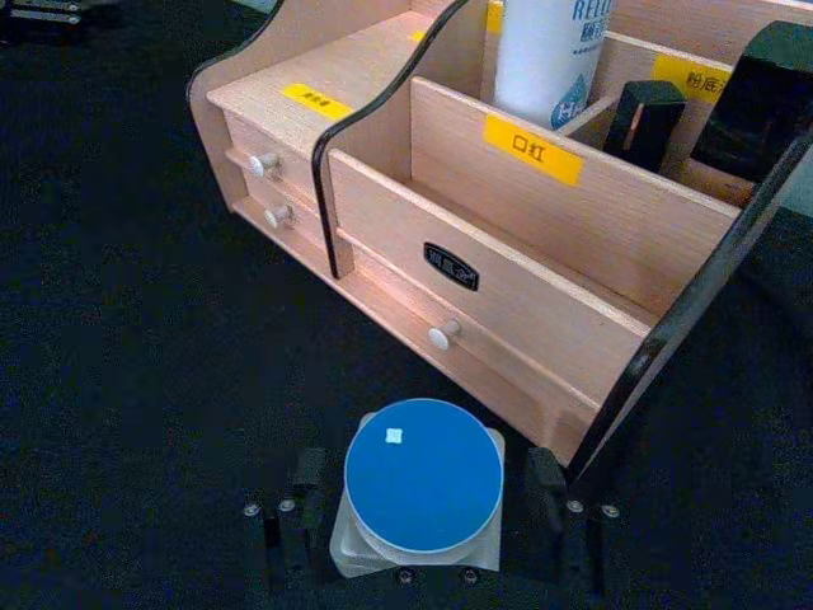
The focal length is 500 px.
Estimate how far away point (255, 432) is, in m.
0.240
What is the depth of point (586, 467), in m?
0.205
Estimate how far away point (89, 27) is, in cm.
30.8
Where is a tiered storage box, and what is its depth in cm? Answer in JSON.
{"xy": [534, 243], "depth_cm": 25.0}
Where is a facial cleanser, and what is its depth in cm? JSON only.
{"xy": [553, 57], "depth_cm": 20.6}
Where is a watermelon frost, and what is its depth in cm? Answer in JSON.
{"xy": [422, 477], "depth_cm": 16.5}
